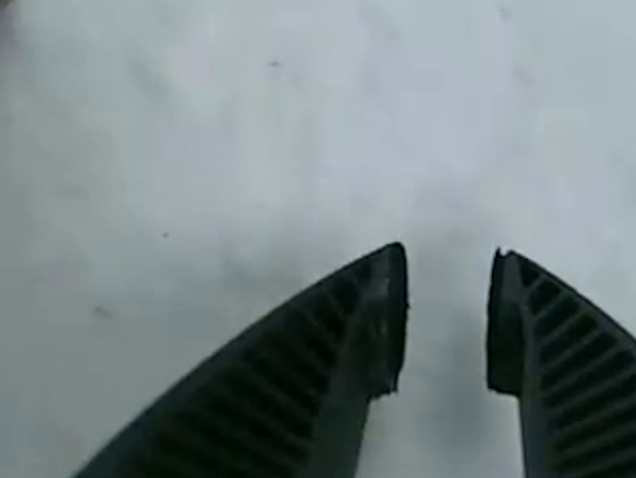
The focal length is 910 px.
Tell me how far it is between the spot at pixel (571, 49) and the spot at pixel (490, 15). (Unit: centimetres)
Approx. 1.9cm
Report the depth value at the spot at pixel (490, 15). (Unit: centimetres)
Approx. 19.0cm
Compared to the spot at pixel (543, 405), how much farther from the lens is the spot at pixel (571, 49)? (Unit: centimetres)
Approx. 8.3cm
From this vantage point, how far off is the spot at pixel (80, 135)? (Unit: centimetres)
Approx. 20.1cm
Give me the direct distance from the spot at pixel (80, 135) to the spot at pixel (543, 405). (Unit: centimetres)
Approx. 12.9cm
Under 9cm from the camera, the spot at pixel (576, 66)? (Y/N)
N
